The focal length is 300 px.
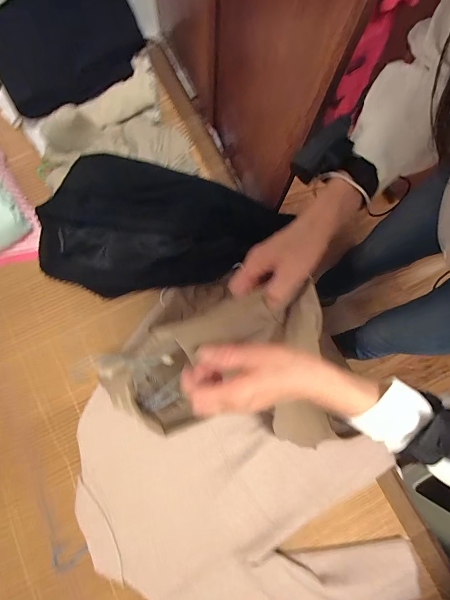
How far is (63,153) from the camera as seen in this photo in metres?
0.685

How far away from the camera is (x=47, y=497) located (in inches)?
24.85

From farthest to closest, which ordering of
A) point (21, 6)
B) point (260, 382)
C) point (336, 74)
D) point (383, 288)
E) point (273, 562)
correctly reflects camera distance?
point (383, 288) → point (21, 6) → point (273, 562) → point (336, 74) → point (260, 382)

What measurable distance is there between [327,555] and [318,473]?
15.8 centimetres

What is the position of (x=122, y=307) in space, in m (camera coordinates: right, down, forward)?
(-0.243, 0.018, 0.699)

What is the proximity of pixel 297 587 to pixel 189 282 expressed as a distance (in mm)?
643

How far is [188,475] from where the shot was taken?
2.112ft

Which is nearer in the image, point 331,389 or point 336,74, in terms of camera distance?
point 331,389

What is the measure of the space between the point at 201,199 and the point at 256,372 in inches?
20.63

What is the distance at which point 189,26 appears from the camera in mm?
860

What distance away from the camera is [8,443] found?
2.121 ft

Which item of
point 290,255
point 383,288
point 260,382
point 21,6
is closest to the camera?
point 260,382

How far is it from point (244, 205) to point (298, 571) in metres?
0.763

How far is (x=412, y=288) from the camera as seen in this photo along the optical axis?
121.6 centimetres

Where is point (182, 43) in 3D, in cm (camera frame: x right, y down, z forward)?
(-12.1, -72.4, 87.3)

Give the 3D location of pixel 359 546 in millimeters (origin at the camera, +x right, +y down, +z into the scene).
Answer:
(281, 517, 610)

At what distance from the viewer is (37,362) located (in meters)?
0.675

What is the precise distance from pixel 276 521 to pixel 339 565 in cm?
14.5

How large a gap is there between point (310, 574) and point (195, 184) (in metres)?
0.850

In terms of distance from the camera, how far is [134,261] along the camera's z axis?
2.143ft

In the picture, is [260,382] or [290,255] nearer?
[260,382]

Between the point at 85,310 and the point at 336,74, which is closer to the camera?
the point at 336,74

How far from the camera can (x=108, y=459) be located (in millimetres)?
643
